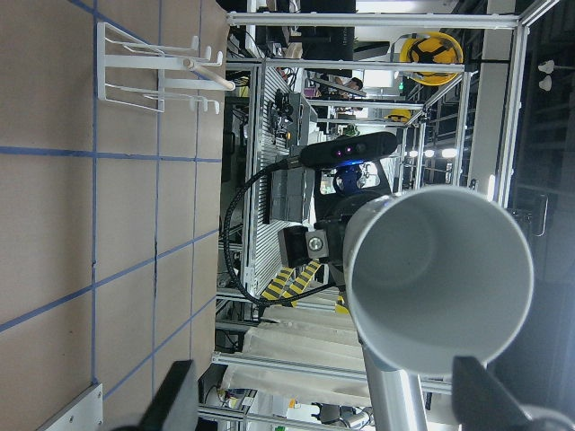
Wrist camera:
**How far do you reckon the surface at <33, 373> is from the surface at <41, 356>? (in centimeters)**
about 2.7 cm

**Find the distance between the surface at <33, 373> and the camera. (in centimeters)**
about 62.9 cm

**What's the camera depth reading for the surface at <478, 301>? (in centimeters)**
about 25.4 cm

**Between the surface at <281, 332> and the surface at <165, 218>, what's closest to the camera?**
the surface at <165, 218>

